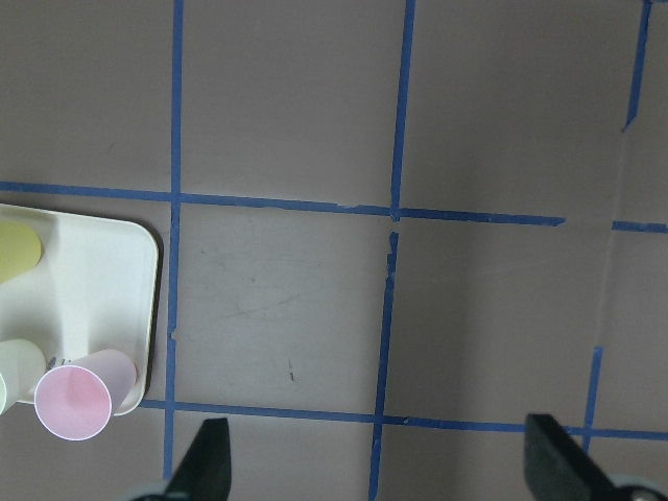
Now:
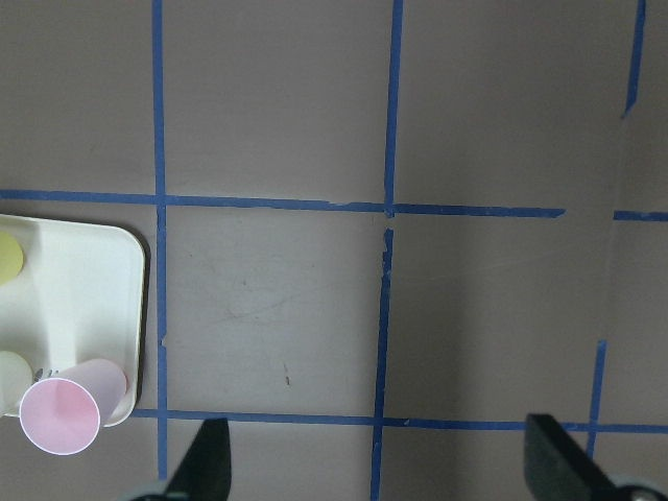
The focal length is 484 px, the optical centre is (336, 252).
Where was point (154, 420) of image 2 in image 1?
[162, 411]
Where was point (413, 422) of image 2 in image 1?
[413, 420]
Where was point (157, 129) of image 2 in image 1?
[174, 130]
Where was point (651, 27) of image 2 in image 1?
[653, 45]
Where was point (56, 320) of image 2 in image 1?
[71, 311]
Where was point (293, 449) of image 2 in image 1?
[295, 443]
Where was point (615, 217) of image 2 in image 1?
[613, 227]
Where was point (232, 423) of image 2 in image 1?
[235, 417]
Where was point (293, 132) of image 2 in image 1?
[305, 136]
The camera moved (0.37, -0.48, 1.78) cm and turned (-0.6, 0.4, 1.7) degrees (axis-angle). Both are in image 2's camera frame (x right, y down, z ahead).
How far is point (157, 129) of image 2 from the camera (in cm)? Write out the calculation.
In image 1: (174, 130)
Lens distortion: small
Corrected for the turn = (174, 130) rotated by (0.6, -0.4, -1.7) degrees = (166, 129)
Disparity in x = 166 - 157 = 9 px, too small to triangulate
Estimated depth ≈ 49.7 cm
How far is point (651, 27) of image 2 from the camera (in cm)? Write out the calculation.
In image 1: (653, 45)
Lens distortion: small
Corrected for the turn = (653, 45) rotated by (0.6, -0.4, -1.7) degrees = (643, 31)
Disparity in x = 643 - 651 = -8 px, too small to triangulate
Estimated depth ≈ 48.3 cm
